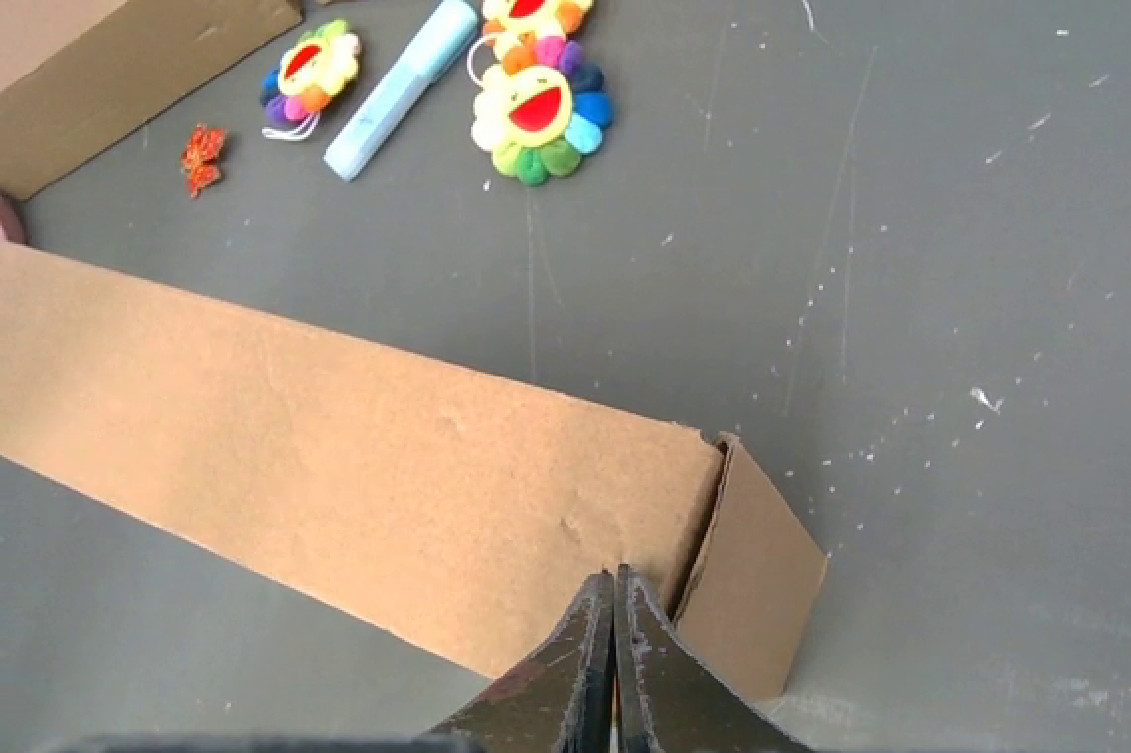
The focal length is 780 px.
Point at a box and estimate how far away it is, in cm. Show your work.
Position in the image: (434, 497)
Opposite edges: (356, 617), (425, 358)
Apparent size = sqrt((425 - 356)^2 + (617 - 358)^2) = 268 px
Real size ≈ 6.1 cm
Depth = focal length * real size / apparent size = 780 * 6.1 / 268 = 17.8 cm
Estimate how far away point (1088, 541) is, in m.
0.29
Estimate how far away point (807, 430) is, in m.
0.33
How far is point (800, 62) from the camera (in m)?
0.37
